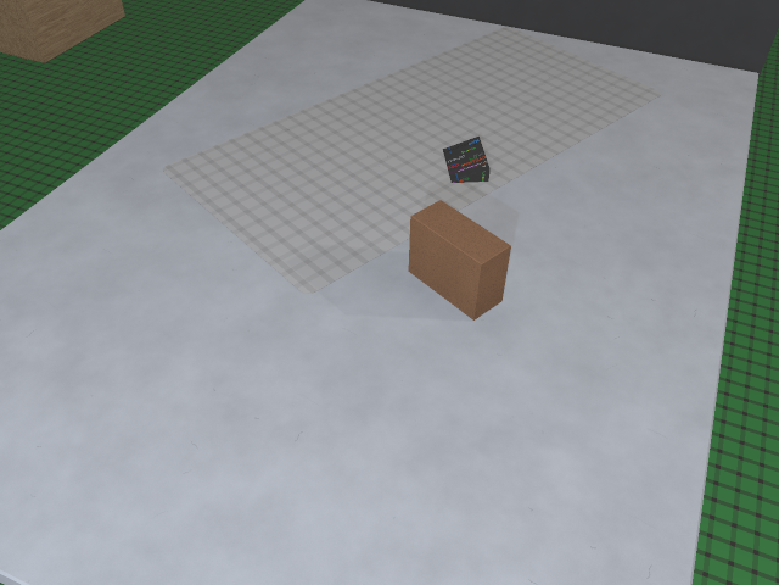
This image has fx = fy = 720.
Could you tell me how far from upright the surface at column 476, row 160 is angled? Approx. 69°
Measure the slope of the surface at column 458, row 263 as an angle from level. Approx. 90°
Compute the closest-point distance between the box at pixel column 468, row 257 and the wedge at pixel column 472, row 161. Approx. 0.140 metres
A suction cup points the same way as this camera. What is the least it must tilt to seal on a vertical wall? Approx. 44°
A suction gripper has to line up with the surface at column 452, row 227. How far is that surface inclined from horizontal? Approx. 0°
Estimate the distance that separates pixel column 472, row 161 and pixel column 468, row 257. Approx. 0.266 metres
